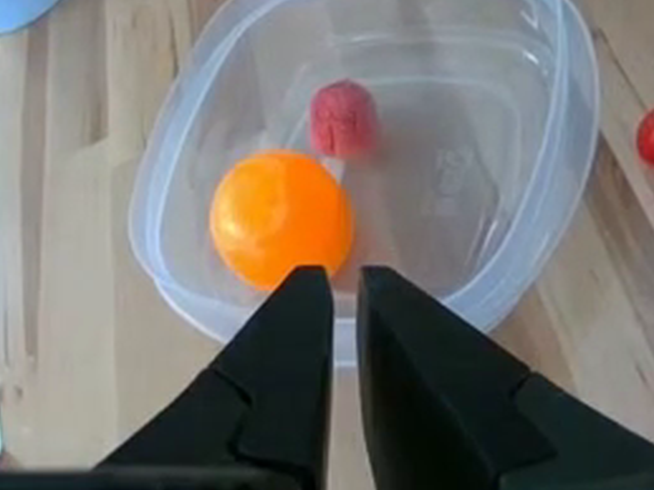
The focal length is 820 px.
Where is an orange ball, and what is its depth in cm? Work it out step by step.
Position in the image: (281, 218)
Edges: (209, 231), (348, 203)
Apparent size = √((348 − 209)² + (231 − 203)²) = 142 px
Actual size ≈ 5.3 cm
Distance from the camera = focal length × actual size / apparent size = 820 × 5.3 / 142 = 30.6 cm
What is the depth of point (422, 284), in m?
0.299
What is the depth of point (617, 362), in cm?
25.4
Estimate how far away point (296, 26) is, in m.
0.405
